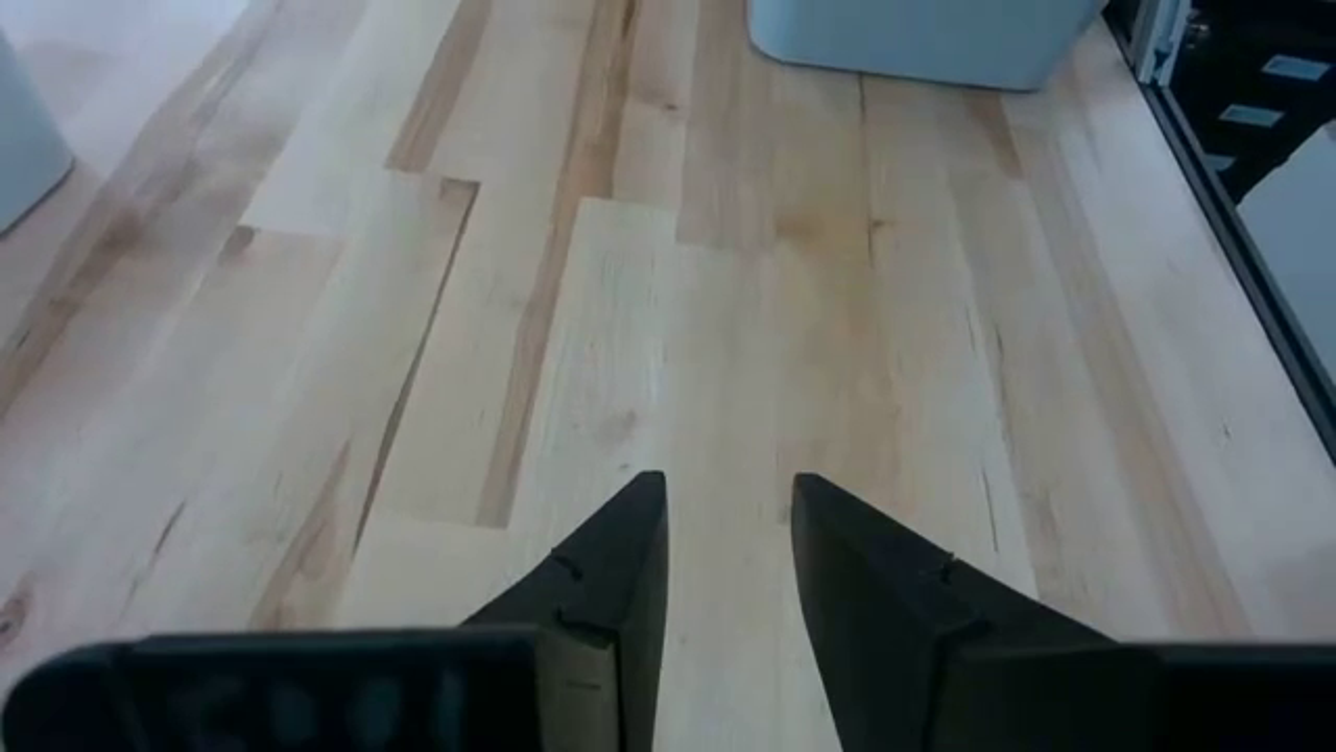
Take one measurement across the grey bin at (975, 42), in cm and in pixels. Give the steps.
Actual span: about 17.3 cm
Edge pixels: (756, 44), (1071, 44)
Apparent span = 1071 - 756 = 315 px
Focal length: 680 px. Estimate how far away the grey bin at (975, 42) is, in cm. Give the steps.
Depth = focal length * actual span / apparent span = 680 * 17.3 / 315 = 37.3 cm
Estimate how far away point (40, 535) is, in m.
0.20
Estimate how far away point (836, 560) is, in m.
0.09
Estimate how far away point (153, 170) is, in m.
0.28
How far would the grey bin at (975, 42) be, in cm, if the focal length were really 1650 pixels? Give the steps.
Depth = focal length * actual span / apparent span = 1650 * 17.3 / 315 = 90.6 cm
